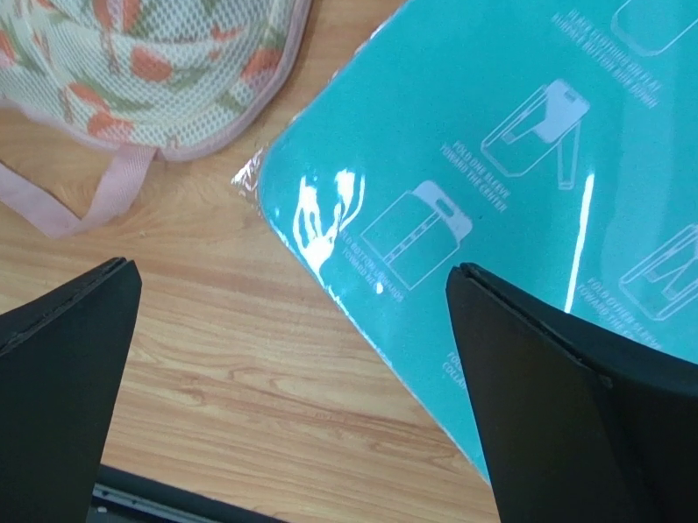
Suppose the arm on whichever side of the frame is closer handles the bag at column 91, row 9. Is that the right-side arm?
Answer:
no
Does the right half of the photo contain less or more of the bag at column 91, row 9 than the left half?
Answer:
less
